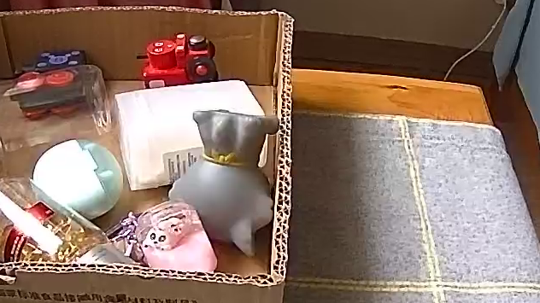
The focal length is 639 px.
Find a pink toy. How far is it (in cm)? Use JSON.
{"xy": [176, 239], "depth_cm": 31.9}
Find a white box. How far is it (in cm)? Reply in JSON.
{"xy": [176, 136], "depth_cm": 36.2}
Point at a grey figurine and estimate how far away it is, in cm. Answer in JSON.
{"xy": [226, 174], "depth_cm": 32.9}
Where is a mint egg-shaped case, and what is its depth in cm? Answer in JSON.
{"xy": [77, 174], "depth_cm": 35.4}
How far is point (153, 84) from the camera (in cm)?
42.2
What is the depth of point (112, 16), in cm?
44.0
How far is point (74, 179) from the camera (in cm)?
35.1
